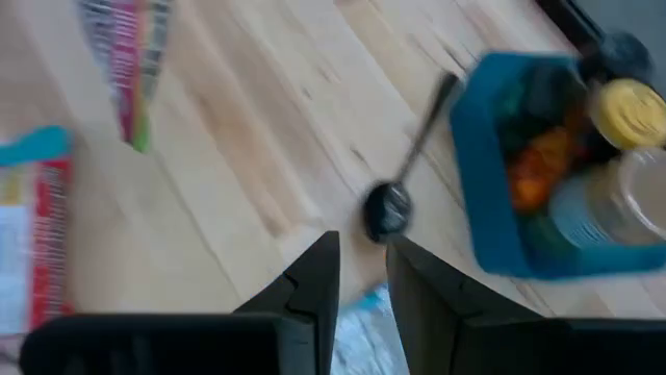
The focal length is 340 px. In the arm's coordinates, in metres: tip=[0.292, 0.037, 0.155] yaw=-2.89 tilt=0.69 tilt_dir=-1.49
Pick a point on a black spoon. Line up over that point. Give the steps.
Black spoon: pixel (401, 178)
Where the gripper would land: (316, 280)
Error right in the image ~ 0.075 m
Error up in the image ~ 0.089 m
Image right, in the arm's axes = (cos(yaw), sin(yaw)) = (cos(-2.89), sin(-2.89)) = (-0.969, -0.249)
Image up, in the arm's axes = (-sin(yaw), cos(yaw)) = (0.249, -0.969)
Move = error right * image right + error up * image up = 0.075 * (-0.969, -0.249) + 0.089 * (0.249, -0.969) = (-0.051, -0.105) m
Target = tip + move = (0.292, 0.037) + (-0.051, -0.105) = (0.241, -0.068) m
Length of the move = sqrt((-0.051)**2 + (-0.105)**2) = 0.117 m
Lined up already (within 0.02 m)? 0.117 >= 0.02, so no
